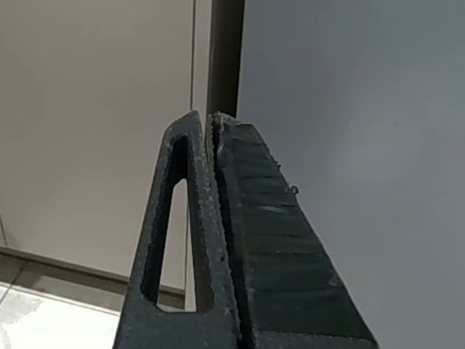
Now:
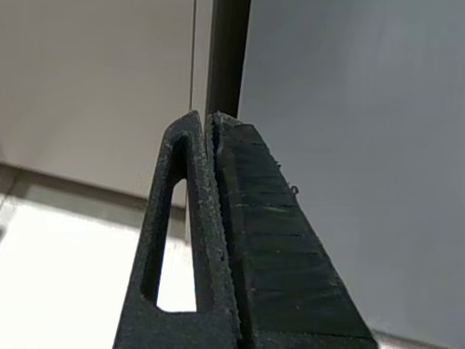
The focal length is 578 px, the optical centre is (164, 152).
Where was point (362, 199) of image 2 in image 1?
[346, 271]
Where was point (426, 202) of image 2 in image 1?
[404, 271]
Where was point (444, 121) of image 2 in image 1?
[411, 192]
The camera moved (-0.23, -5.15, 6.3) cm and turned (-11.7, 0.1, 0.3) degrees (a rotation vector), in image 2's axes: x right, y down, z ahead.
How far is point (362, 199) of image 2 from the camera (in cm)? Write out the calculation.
Match in image 1: (346, 271)
Lens distortion: small
Without the rotation = (346, 271) rotated by (11.7, -0.1, -0.3) degrees = (341, 150)
Parallax in y = 150 - 199 = -49 px
Pixels from centre = 150 - 152 = -2 px
Depth = (focal length * move down - pixels from centre * move ahead) / parallax = (578 * (-5.15) - (-2) * 6.3) / (-49) = (-2976.7 - (-12.6)) / (-49) = -2964.1 / (-49) = 60.5 cm
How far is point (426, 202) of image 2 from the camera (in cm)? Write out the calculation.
Match in image 1: (404, 271)
Lens distortion: small
Without the rotation = (404, 271) rotated by (11.7, -0.1, -0.3) degrees = (398, 150)
Parallax in y = 150 - 202 = -52 px
Pixels from centre = 150 - 152 = -2 px
Depth = (focal length * move down - pixels from centre * move ahead) / parallax = (578 * (-5.15) - (-2) * 6.3) / (-52) = (-2976.7 - (-12.6)) / (-52) = -2964.1 / (-52) = 57.0 cm
